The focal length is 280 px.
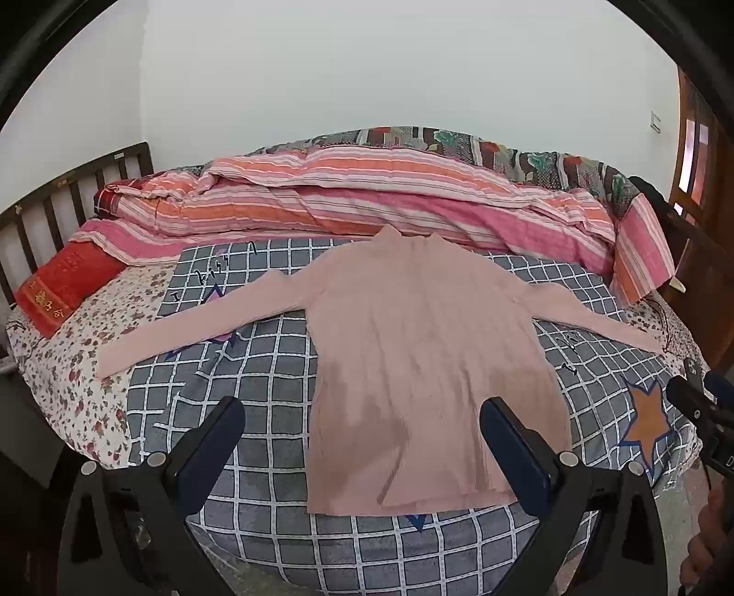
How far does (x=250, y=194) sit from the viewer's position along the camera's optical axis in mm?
590

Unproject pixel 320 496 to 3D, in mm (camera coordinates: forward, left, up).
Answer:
(248, 44, -183)

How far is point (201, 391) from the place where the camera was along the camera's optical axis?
303 mm

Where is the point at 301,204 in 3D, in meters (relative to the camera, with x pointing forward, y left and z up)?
(0.591, 0.139, 0.258)

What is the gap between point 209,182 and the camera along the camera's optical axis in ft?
1.974

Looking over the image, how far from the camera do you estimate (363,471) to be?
0.851 ft

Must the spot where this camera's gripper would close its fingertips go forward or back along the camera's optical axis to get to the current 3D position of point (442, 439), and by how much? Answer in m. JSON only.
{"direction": "forward", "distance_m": 0.146}

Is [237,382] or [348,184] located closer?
[237,382]

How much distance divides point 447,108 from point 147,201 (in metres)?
0.901

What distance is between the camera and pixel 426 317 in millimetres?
421

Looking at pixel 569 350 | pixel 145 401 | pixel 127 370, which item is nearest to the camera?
pixel 145 401

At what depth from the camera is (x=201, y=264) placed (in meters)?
0.514

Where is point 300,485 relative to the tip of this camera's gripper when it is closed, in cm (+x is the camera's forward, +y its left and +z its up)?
(12.6, 6.6, -14.2)

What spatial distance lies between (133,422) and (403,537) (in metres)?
0.364

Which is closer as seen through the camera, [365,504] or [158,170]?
[365,504]

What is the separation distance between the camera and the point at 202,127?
75.5 cm

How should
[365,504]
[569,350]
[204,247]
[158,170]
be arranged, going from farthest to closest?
[158,170] → [204,247] → [569,350] → [365,504]

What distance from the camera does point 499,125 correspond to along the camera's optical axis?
60.7 centimetres

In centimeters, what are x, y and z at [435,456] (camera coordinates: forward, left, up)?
(26.6, -7.7, -14.6)

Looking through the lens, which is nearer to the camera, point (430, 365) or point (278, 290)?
point (430, 365)

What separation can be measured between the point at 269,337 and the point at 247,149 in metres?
0.783

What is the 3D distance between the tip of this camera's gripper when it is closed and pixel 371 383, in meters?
0.201

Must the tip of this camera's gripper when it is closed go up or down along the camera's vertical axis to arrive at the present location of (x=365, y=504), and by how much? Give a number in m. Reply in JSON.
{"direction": "down", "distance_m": 0.157}

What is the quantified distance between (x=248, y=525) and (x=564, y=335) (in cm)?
54.2

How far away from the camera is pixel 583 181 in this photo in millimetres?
534

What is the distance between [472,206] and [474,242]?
0.284 feet

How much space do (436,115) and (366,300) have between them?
615mm
